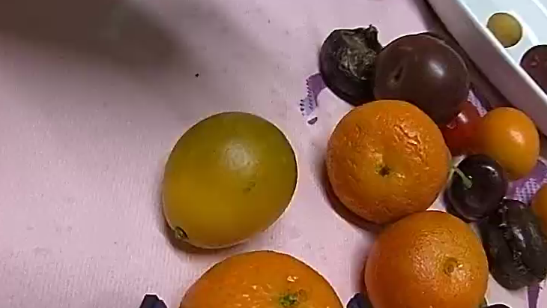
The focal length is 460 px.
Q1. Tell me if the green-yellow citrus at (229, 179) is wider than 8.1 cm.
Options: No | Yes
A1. No

